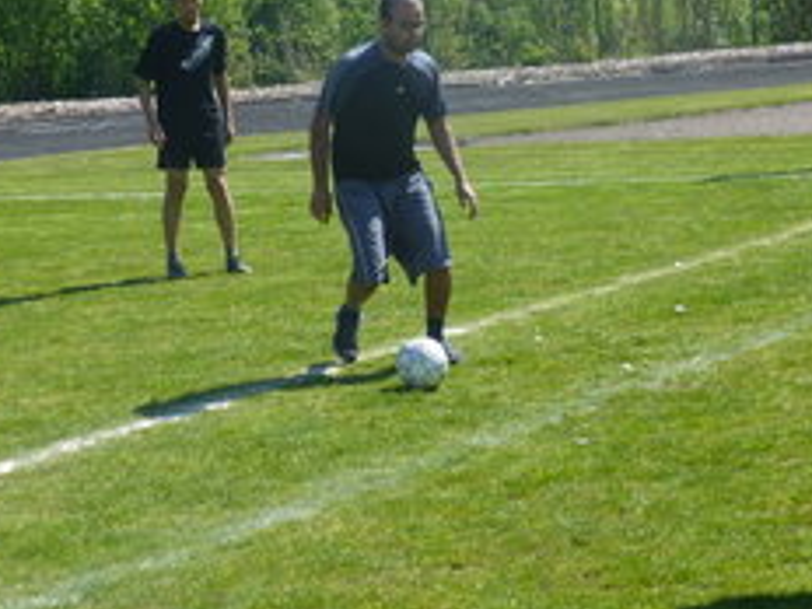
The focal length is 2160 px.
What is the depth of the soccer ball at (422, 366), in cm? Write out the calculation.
Opposite edges: (394, 363), (450, 363)
Physical size ≈ 25.4 cm
Apparent size = 450 - 394 = 56 px
Distance from the camera = focal length · physical size / apparent size = 2160 · 25.4 / 56 = 979.7 cm
